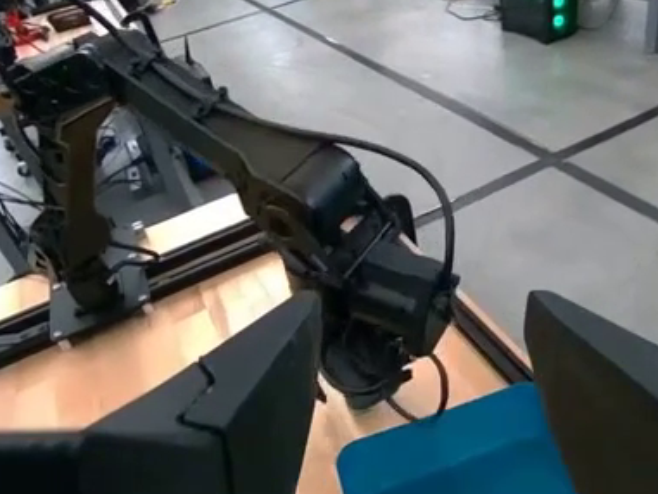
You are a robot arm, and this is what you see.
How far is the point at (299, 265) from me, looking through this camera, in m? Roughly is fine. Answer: 0.42 metres
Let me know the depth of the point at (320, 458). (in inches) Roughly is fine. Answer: 21 inches
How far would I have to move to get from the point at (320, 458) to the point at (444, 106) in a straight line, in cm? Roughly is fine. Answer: 262 centimetres
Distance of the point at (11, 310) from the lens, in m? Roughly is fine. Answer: 0.83 metres
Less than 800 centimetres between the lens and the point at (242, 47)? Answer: Yes
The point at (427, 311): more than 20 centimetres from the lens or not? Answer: Yes
